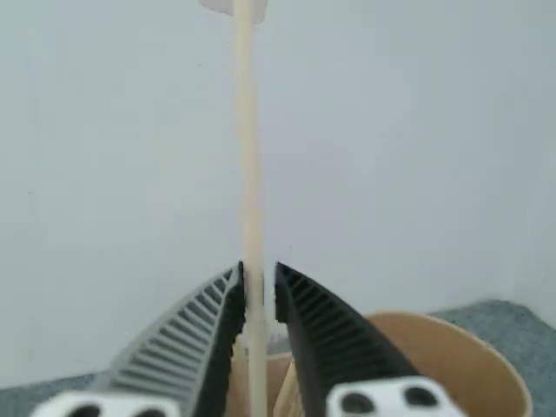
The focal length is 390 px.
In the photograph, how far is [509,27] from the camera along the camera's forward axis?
0.483m

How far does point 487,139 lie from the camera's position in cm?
53.2

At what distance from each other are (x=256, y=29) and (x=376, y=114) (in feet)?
0.541

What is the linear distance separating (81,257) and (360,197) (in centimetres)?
29.9

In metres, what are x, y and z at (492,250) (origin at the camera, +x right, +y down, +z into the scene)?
(0.342, 0.066, 0.624)

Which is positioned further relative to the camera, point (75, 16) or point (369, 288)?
point (369, 288)

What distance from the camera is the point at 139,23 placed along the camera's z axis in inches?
11.95

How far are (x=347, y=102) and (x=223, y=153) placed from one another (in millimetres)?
148

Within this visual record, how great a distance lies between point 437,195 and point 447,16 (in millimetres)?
214

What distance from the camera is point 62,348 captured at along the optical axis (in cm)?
34.8

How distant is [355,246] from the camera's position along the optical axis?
1.584 feet

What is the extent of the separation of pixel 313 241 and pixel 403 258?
0.516 feet

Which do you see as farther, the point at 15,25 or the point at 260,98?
the point at 260,98

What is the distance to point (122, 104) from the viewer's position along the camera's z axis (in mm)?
314

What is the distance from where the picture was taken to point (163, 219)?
0.357 m

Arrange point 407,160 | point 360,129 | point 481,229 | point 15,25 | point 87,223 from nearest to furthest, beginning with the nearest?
1. point 15,25
2. point 87,223
3. point 360,129
4. point 407,160
5. point 481,229

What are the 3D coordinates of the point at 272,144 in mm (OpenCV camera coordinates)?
(-4, -64, 388)

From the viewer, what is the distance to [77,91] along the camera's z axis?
0.974 feet

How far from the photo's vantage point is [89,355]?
36.2cm

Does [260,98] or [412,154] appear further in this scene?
[412,154]

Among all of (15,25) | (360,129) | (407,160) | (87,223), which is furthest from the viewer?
(407,160)

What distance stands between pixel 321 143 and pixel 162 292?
0.220 metres

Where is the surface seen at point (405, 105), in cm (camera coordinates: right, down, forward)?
(14.8, -11.9, 45.1)
